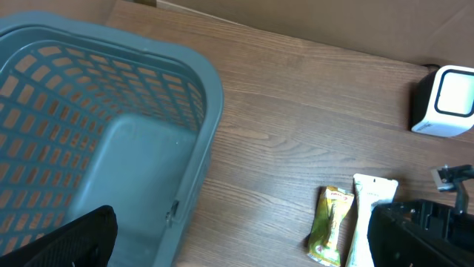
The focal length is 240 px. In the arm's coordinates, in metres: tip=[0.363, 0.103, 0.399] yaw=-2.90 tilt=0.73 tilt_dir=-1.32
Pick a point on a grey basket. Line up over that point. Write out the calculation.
Grey basket: at (112, 97)
Going straight down, the gripper lands at: (237, 205)
Error right in the picture ≈ -0.231 m
Error up in the picture ≈ 0.187 m
Picture right, in the arm's axes = (cos(yaw), sin(yaw)) = (cos(-2.90), sin(-2.90)) = (-0.971, -0.239)
Picture up, in the arm's axes = (-sin(yaw), cos(yaw)) = (0.239, -0.971)
Move = error right * picture right + error up * picture up = -0.231 * (-0.971, -0.239) + 0.187 * (0.239, -0.971) = (0.269, -0.126) m
New position = tip + move = (0.363, 0.103) + (0.269, -0.126) = (0.632, -0.023) m
Distance to move = sqrt(0.269^2 + (-0.126)^2) = 0.297 m
Lined up before moving (within 0.02 m)? 0.297 >= 0.02, so no
